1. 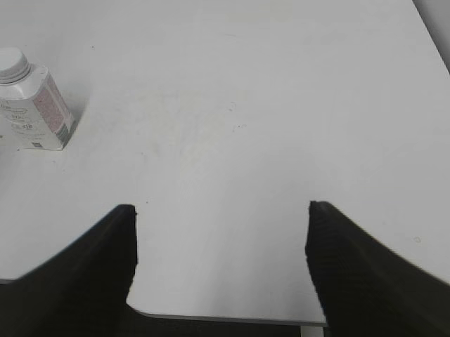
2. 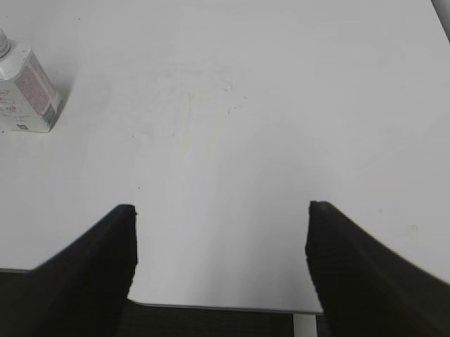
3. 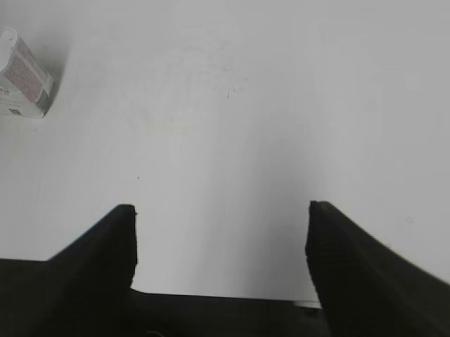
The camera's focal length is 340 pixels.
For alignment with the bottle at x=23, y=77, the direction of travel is left.
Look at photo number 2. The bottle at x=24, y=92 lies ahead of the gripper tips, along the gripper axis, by two hundred sixty-five millimetres.
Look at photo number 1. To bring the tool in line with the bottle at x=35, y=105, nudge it left.
